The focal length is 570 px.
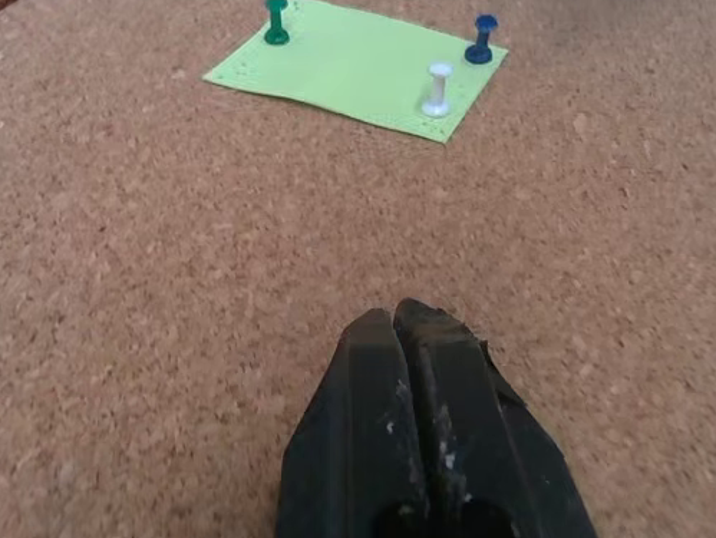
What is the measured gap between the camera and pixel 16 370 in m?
0.102

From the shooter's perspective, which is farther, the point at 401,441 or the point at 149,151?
the point at 149,151

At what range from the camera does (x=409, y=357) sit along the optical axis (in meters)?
0.080

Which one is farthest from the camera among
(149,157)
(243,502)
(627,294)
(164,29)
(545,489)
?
(164,29)

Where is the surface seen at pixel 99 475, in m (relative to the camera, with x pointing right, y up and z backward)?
(-0.042, -0.034, -0.090)

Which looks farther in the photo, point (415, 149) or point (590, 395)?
point (415, 149)

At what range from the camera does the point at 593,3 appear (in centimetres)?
18.6

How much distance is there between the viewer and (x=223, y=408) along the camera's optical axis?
0.320ft

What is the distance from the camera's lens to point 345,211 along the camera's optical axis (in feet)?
0.416

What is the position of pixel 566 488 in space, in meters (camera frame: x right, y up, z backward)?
(0.023, -0.024, -0.061)

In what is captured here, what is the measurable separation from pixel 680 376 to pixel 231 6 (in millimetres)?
168

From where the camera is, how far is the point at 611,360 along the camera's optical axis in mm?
103

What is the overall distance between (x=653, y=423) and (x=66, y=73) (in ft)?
0.562

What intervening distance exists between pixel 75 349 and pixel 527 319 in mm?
86

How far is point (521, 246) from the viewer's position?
0.120m

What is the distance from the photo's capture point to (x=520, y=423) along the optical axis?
69 mm

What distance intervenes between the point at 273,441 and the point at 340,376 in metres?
0.025

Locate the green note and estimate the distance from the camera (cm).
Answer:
(356, 65), 16.2 cm
